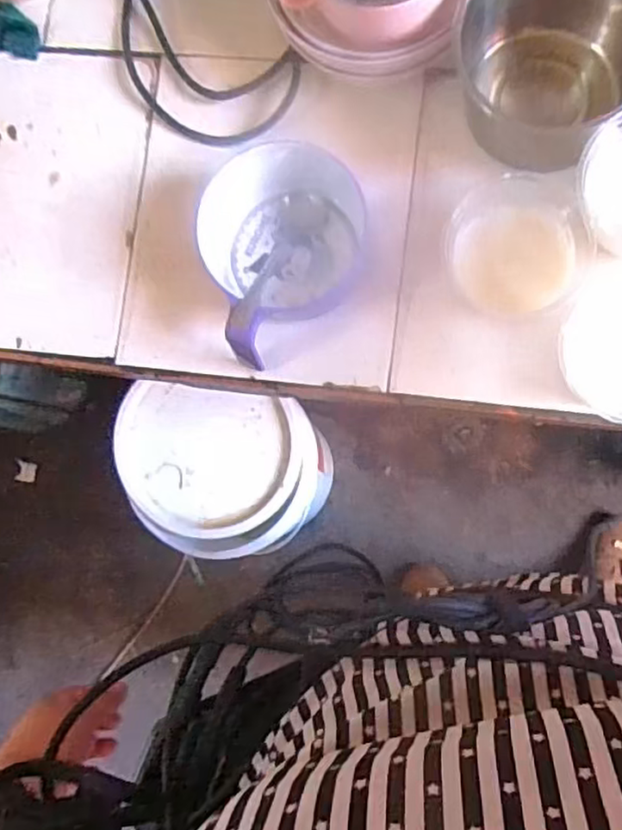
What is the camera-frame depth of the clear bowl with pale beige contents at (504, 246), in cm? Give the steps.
Edges: (512, 175), (512, 318)
Actual span across the line of sight ≈ 12.0 cm
Span in the image = 318 - 175 = 143 px
Focal length ≈ 630 px
Distance = focal length × actual span / span in the image = 630 × 12.0 / 143 = 52.9 cm
